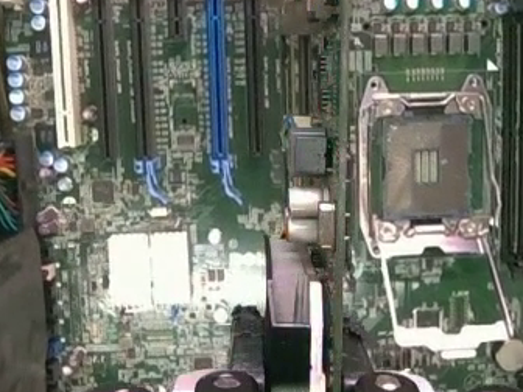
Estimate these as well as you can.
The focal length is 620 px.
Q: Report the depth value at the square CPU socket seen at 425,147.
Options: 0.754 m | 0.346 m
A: 0.346 m
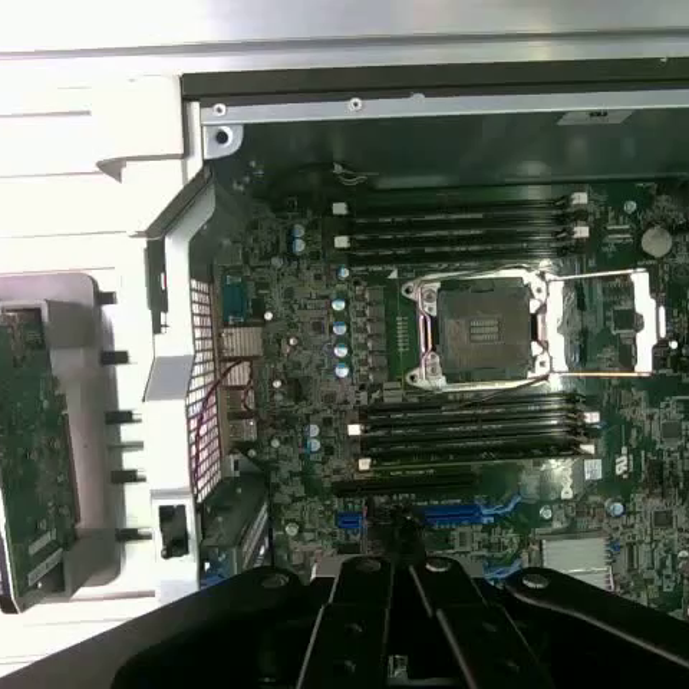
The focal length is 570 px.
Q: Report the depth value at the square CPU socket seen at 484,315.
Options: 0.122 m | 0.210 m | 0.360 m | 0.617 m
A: 0.360 m
